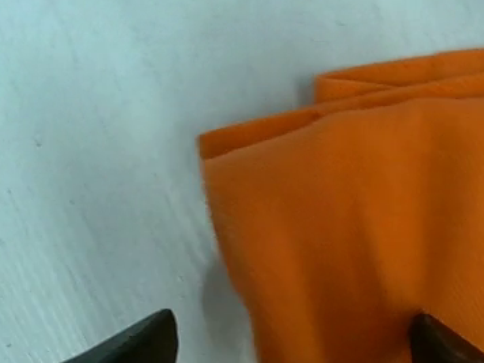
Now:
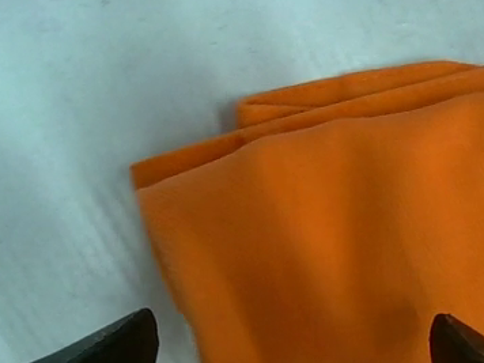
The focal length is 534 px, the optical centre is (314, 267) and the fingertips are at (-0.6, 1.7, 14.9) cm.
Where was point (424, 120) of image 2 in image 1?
out of view
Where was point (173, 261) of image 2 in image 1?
[236, 238]
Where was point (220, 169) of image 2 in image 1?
[290, 144]
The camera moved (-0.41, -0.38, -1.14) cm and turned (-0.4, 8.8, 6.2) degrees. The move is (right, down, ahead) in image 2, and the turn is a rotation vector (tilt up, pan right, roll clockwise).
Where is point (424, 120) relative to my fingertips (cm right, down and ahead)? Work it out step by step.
Match in image 1: out of view, so can't triangulate
Estimated depth ≈ 13.6 cm
Right of the camera = (x - centre x) · depth / focal length = (424 - 314) · 13.6 / 534 = 2.8 cm
Down from the camera = (y - centre y) · depth / focal length = (120 - 267) · 13.6 / 534 = -3.7 cm
From the fingertips = (right, down, depth) - fingertips = (2.8, -3.7, 13.6) - (-0.6, 1.7, 14.9) = (3.4, -5.4, -1.3) cm
Between the fingers? no
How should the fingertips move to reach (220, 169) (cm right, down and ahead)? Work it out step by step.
Match in image 1: (290, 144)
Lens distortion: small
With the camera's turn undone = (290, 144) rotated by (0.4, -8.8, -6.2) degrees = (193, 145)
Parallax in x = 193 - 220 = -27 px
Pixels from centre = 193 - 314 = -121 px
Depth = (focal length · move right - pixels from centre · move ahead) / parallax = (534 · (-0.41) - (-121) · (-1.14)) / (-27) = (-218.94 - 137.94) / (-27) = -356.88 / (-27) = 13.2 cm
Right of the camera = (x - centre x) · depth / focal length = (220 - 314) · 13.2 / 534 = -2.3 cm
Down from the camera = (y - centre y) · depth / focal length = (169 - 267) · 13.2 / 534 = -2.4 cm
From the fingertips = (right, down, depth) - fingertips = (-2.3, -2.4, 13.2) - (-0.6, 1.7, 14.9) = (-1.7, -4.1, -1.7) cm
Between the fingers? no
